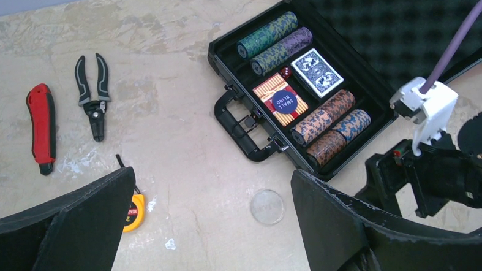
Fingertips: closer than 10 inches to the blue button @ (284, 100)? no
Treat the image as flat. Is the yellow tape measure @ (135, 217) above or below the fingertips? below
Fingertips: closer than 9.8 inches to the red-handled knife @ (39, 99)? no
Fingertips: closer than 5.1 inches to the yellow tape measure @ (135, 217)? no
